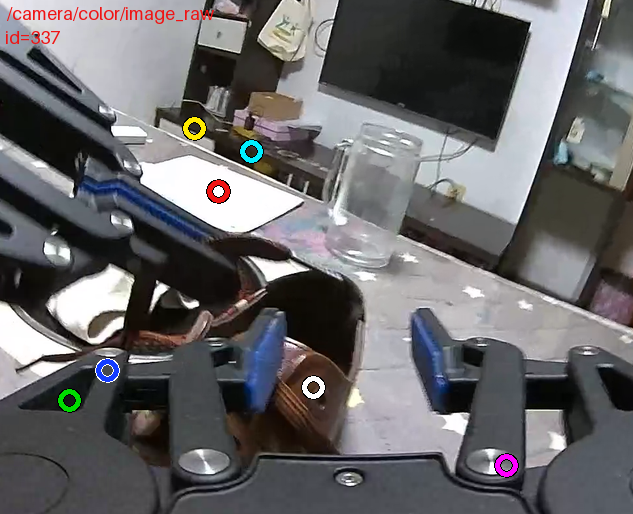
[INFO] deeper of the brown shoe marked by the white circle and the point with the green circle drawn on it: the brown shoe marked by the white circle
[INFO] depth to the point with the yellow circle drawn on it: 241.8 cm
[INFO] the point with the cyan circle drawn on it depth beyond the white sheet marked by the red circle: 169.7 cm
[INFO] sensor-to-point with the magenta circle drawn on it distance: 5.4 cm
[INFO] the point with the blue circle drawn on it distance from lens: 8.5 cm
